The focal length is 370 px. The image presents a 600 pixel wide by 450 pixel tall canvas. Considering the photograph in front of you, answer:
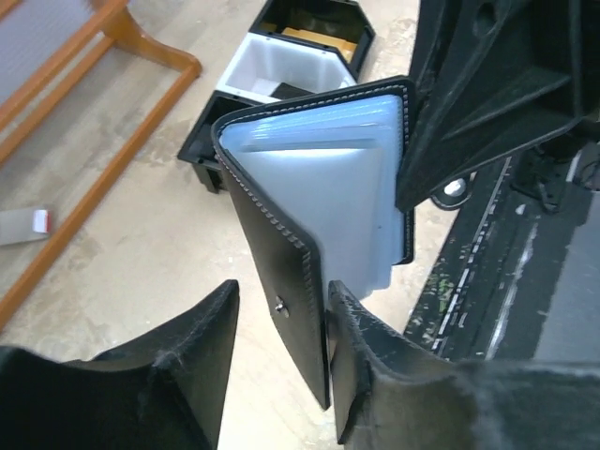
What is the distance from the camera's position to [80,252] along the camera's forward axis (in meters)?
0.50

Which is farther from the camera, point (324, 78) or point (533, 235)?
point (324, 78)

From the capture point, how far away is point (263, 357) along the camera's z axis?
0.45 m

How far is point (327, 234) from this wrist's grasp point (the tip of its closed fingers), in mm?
28

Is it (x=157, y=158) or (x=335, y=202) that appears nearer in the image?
(x=335, y=202)

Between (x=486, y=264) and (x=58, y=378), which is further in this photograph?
(x=486, y=264)

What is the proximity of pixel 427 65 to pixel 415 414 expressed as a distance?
0.437 ft

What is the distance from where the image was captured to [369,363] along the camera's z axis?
7.0 cm

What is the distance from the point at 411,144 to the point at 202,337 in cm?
11.1

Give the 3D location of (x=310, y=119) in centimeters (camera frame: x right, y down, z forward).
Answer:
(0.2, -4.1, 13.9)

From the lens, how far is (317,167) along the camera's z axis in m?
0.14

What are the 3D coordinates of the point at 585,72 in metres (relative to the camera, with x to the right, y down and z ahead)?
(0.101, -0.056, 0.130)

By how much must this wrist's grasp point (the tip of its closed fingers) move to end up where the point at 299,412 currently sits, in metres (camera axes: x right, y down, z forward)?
(0.002, 0.189, 0.274)

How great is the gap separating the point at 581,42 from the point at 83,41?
0.51 m

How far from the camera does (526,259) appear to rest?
0.49 m

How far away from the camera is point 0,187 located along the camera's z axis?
0.53 metres

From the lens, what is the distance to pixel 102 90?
0.61 meters

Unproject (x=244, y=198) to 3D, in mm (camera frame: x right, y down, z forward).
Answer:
(-22, -11, 131)

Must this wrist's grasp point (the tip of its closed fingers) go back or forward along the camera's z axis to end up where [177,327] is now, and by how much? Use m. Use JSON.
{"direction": "back", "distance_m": 0.055}

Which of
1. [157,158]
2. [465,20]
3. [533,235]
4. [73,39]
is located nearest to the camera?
[465,20]

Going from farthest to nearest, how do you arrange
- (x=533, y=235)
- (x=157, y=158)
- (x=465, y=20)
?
(x=157, y=158)
(x=533, y=235)
(x=465, y=20)

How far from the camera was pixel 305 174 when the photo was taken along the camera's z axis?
0.14 meters

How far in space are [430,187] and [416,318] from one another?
0.34 m

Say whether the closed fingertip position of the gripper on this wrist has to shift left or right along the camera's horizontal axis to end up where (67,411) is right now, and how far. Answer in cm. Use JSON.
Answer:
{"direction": "left", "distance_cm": 1.9}

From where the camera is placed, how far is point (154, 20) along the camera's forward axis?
2.224 ft

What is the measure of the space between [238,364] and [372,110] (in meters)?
0.39

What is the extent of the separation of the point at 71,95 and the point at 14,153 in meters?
0.13
